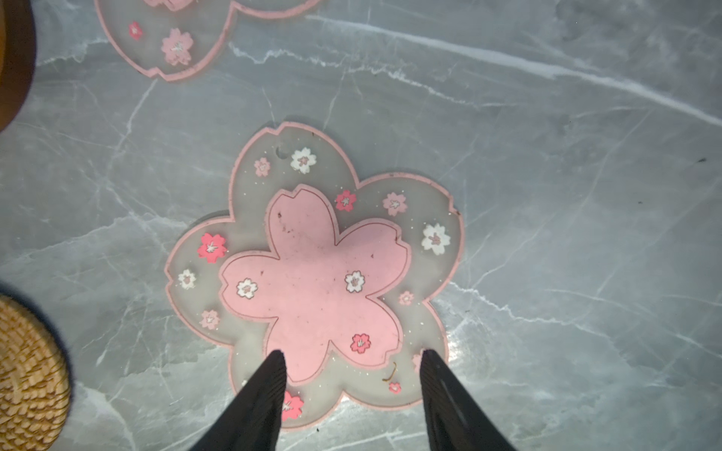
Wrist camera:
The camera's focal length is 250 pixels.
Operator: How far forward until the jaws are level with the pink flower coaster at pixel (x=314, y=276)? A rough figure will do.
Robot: 0.05m
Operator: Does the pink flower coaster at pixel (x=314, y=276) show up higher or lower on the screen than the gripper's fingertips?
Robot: higher
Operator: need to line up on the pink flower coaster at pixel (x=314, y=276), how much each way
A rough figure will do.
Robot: left by 0.02m and up by 0.00m
